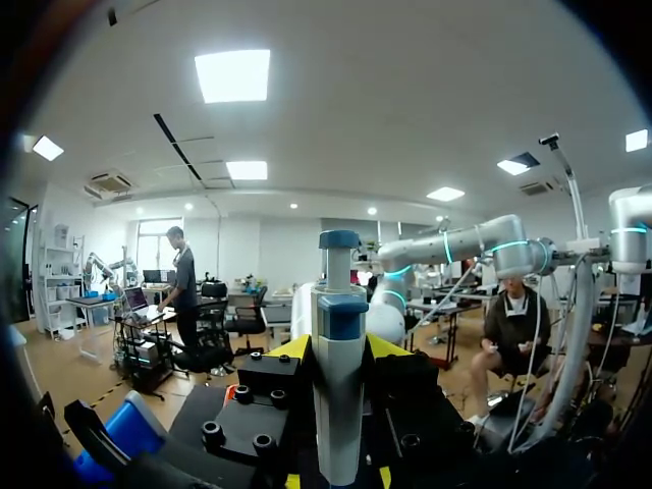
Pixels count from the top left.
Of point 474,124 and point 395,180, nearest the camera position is point 474,124.
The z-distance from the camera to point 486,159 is 7.8 feet.
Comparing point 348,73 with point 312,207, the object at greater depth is point 312,207.
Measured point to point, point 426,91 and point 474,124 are 2.6 feet apart.
